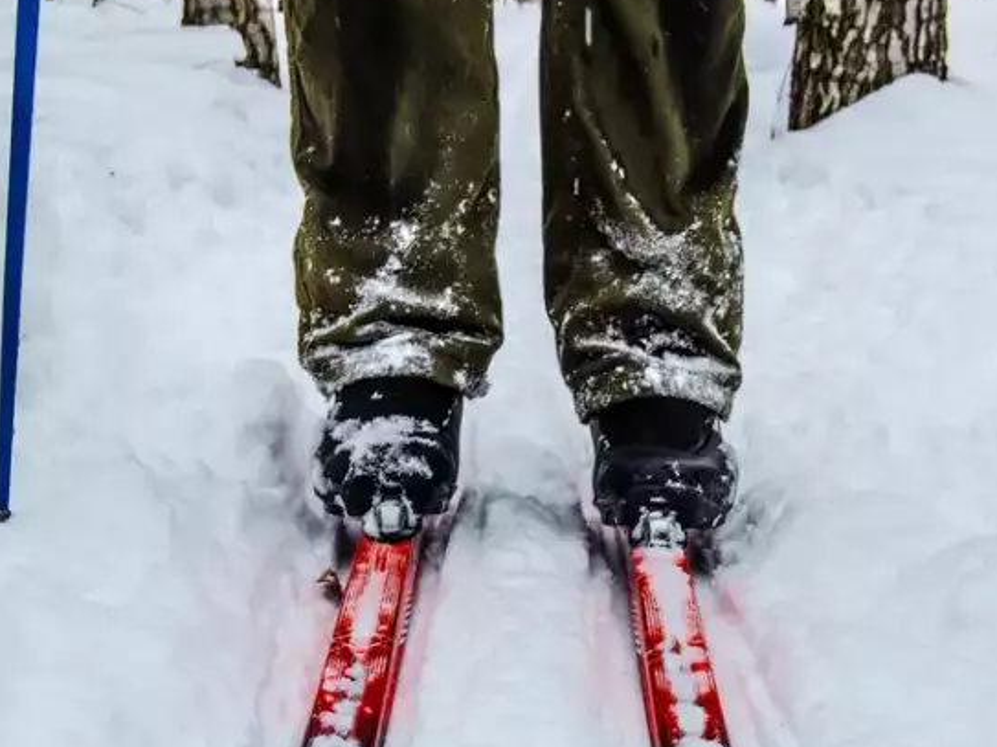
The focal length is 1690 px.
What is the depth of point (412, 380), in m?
1.334
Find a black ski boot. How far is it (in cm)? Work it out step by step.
Pixel: (390, 454)
Opposite edges: (360, 524), (421, 379)
Span in the image = sqrt((421 - 360)^2 + (524 - 379)^2) = 157 px
Physical span ≈ 12.2 cm
Depth = focal length * physical span / span in the image = 1690 * 12.2 / 157 = 131.3 cm
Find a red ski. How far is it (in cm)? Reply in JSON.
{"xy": [693, 746], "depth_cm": 105.5}
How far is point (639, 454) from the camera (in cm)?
132.6
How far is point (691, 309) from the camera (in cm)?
136.4
